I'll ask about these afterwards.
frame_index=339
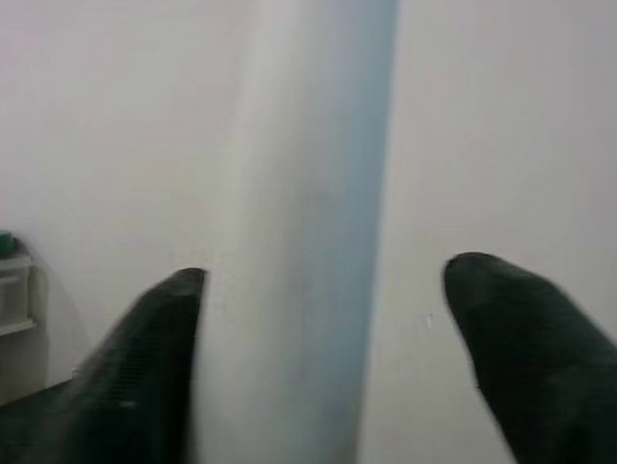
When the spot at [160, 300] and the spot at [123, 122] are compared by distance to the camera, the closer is the spot at [160, 300].
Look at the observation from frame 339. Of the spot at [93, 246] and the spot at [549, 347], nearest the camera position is the spot at [549, 347].
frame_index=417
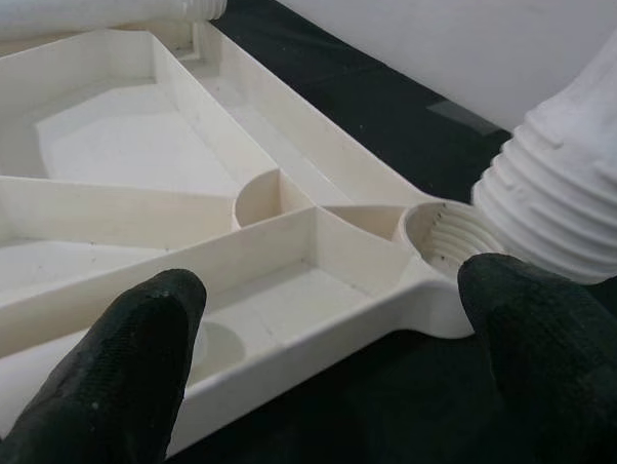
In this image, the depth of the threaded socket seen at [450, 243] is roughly 21.6 cm.
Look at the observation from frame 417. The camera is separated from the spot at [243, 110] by 35.7 cm.
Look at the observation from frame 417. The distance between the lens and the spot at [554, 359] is 6.6 cm.
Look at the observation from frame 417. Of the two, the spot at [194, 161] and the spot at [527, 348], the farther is the spot at [194, 161].
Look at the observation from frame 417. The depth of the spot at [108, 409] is 5.9 cm.
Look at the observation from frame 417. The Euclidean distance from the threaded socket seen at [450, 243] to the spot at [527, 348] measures 15.0 cm.
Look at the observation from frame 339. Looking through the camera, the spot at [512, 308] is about 7.5 cm away.
